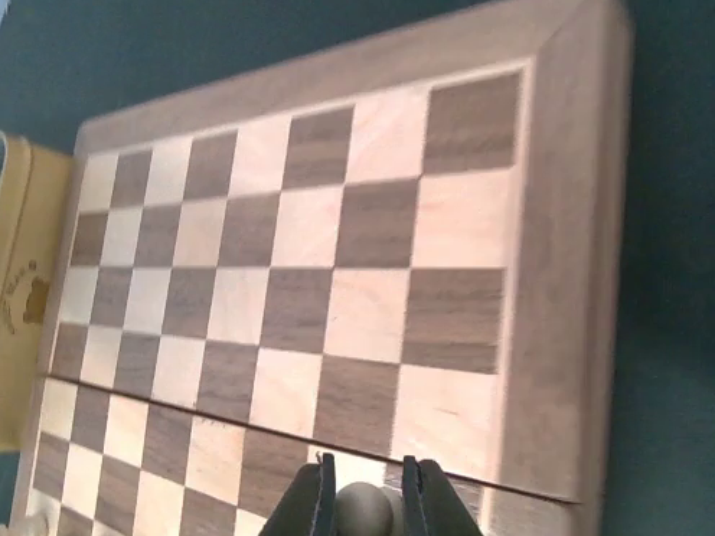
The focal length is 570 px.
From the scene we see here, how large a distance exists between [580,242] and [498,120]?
0.149 feet

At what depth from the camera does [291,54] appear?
26.4cm

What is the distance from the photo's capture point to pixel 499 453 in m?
0.15

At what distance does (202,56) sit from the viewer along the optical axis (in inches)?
12.05

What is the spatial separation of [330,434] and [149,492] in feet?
0.33

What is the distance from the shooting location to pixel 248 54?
0.28 metres

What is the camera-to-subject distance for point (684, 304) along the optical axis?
151mm

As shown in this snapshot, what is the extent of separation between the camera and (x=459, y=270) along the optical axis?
0.17 meters

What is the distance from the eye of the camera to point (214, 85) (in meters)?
0.26

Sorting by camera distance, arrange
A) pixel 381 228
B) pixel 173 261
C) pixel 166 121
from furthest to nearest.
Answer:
pixel 166 121 → pixel 173 261 → pixel 381 228

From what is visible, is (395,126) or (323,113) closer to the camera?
(395,126)

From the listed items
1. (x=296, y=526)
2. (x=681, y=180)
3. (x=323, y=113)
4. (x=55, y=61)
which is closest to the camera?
(x=296, y=526)

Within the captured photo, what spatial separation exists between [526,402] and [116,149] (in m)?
0.25

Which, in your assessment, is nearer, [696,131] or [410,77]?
[696,131]

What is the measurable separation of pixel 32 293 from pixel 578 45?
299mm

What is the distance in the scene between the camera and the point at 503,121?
0.548ft

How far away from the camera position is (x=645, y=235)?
16.0cm

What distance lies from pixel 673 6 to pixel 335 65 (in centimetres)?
11.0

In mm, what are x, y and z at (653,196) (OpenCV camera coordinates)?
(84, -20, 161)

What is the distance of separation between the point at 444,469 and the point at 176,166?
0.18m

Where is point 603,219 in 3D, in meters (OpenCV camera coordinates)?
(0.064, -0.012, 0.148)

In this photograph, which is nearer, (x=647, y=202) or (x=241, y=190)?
(x=647, y=202)

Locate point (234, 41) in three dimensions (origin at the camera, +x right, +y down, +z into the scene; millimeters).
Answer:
(-63, -116, 292)
